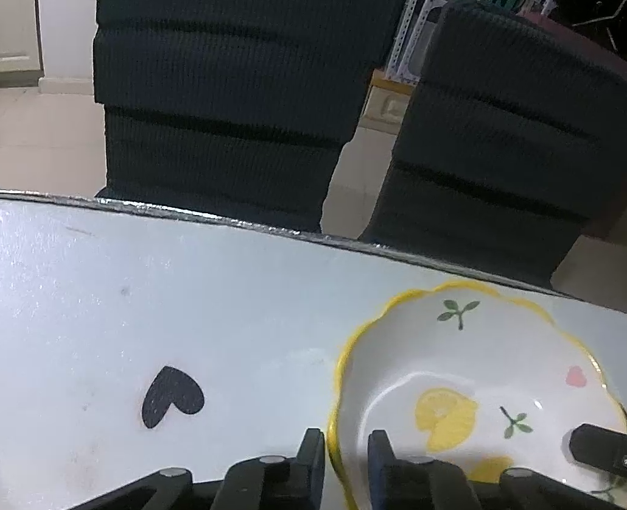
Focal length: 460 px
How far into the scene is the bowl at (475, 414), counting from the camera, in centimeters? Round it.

20 centimetres.

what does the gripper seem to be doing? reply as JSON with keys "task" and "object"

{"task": "gripping or releasing at the rim", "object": "bowl"}

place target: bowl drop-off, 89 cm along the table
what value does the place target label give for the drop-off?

89 cm

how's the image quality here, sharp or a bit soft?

a bit soft and grainy

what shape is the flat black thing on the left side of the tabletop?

a heart

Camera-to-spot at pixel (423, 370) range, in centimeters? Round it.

21 centimetres.

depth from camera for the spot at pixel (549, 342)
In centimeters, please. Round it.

21 centimetres.

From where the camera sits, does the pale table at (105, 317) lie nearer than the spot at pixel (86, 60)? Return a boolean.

True

